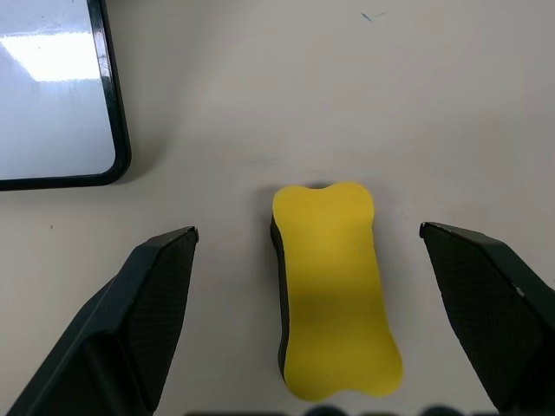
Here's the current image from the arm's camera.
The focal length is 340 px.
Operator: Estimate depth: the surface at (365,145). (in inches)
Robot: 5.5 in.
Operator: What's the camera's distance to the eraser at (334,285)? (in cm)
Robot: 11.2 cm.
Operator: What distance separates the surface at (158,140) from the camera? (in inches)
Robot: 5.3 in.
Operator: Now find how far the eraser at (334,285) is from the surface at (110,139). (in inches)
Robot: 3.7 in.
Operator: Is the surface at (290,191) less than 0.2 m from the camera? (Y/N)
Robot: Y.
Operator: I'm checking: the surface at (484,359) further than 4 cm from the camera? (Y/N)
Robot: Y.
